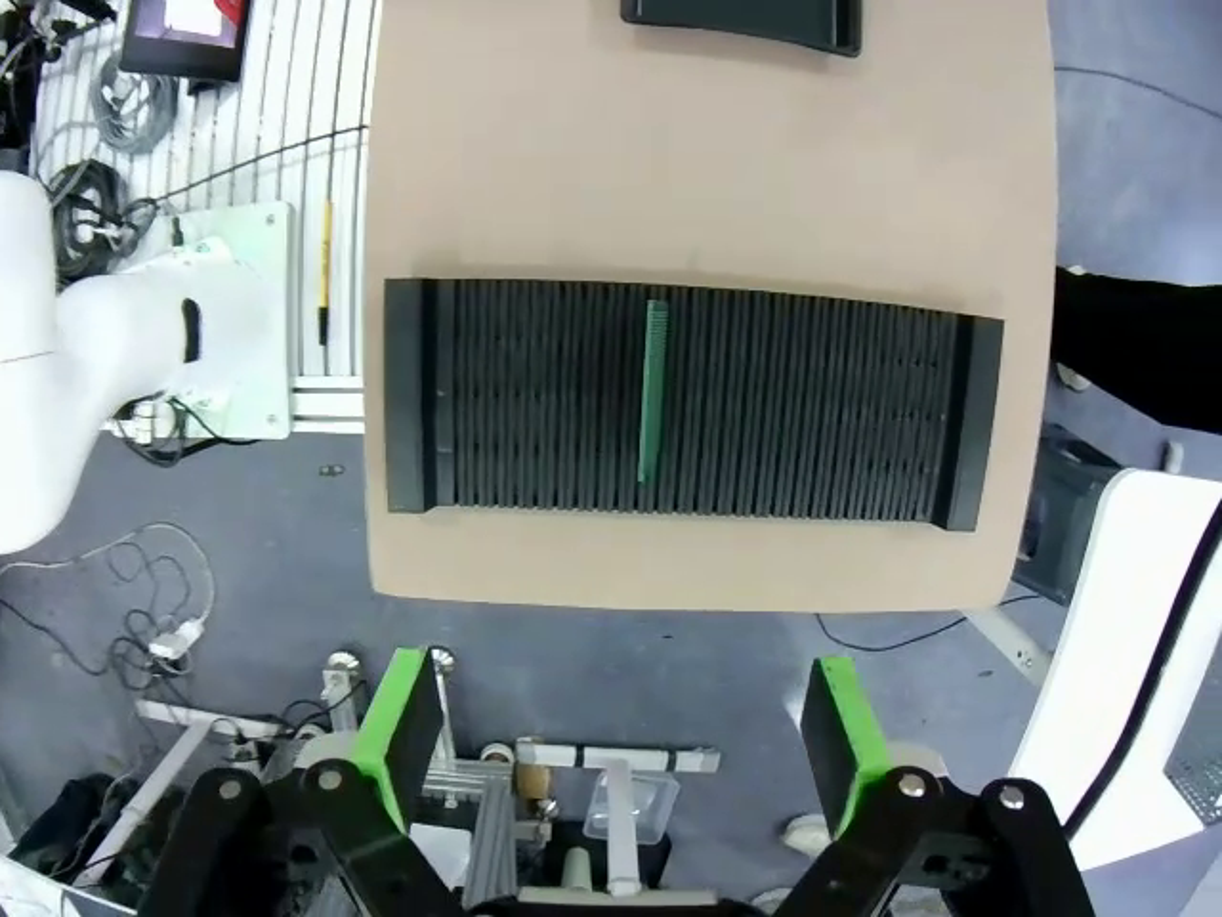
the long black ribbed slotted rack located at (821, 409) - width = 6.9 inches
